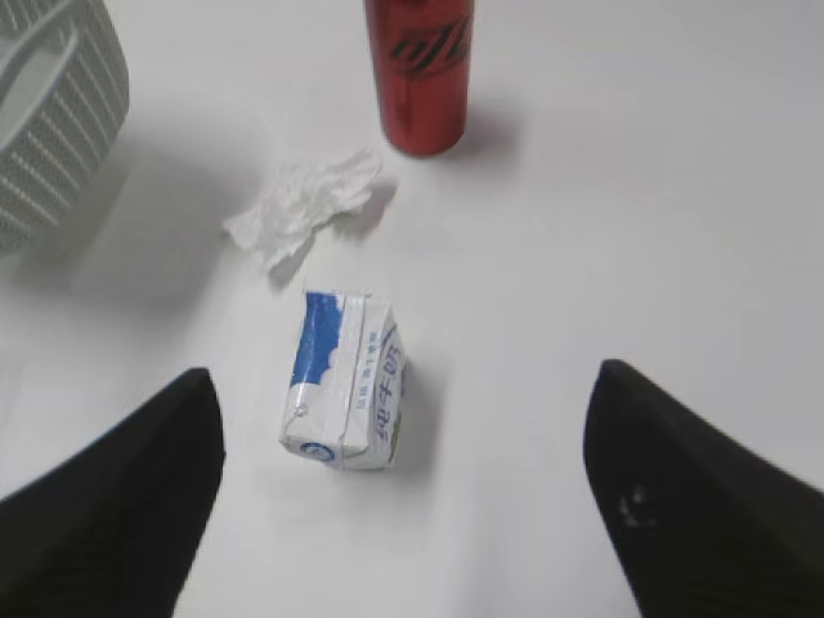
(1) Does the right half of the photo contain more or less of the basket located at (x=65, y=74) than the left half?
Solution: Less
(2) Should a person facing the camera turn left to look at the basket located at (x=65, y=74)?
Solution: No
